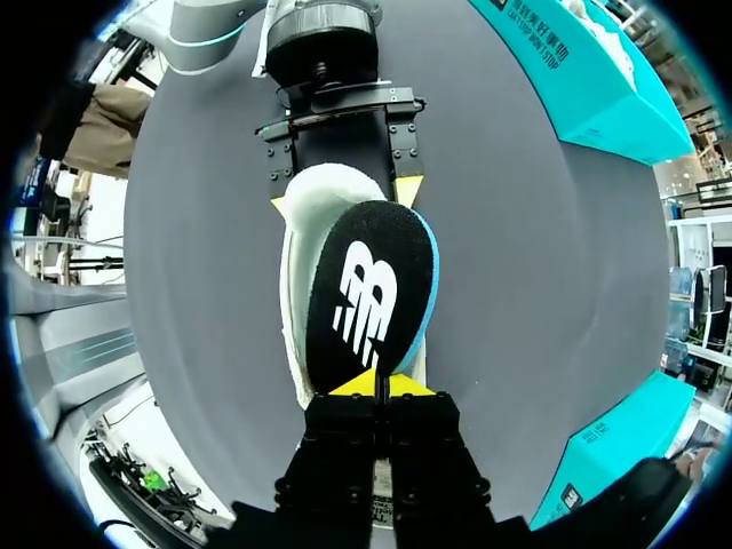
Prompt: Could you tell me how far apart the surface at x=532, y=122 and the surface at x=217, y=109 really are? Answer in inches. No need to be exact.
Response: Roughly 16 inches in a straight line.

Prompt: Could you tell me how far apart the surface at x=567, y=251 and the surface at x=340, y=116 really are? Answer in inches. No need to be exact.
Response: Roughly 10 inches in a straight line.

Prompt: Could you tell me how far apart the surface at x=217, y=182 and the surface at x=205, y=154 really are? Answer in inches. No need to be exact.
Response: Roughly 2 inches in a straight line.

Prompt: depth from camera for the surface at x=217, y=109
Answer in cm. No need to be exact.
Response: 20 centimetres.

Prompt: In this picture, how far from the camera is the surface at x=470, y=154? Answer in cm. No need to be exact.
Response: It's roughly 20 centimetres from the lens.

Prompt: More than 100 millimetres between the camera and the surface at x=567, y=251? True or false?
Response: true

